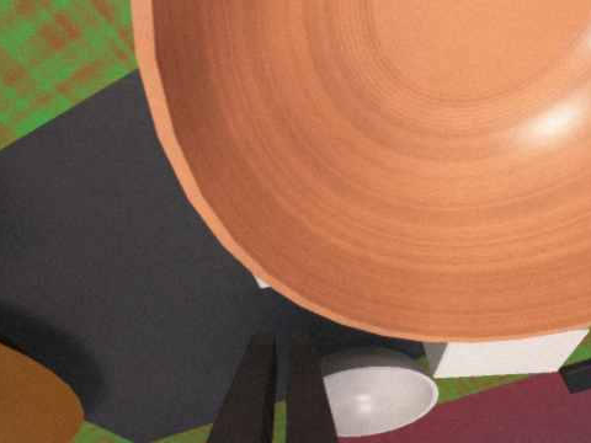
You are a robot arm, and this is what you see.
- distance, fingertips to the bowl at column 376, row 390: 17.7 cm.
- left/right shift for the bowl at column 442, row 154: Right by 5.6 cm.
- pixel column 68, row 169 horizontal side vs hand: Left.
- pixel column 190, row 273 lateral displacement from the jaws: Left by 5.0 cm.
- fingertip-to-pixel column 282, row 396 lateral offset: Left by 1.1 cm.
- depth at pixel column 282, row 396: 30.1 cm.
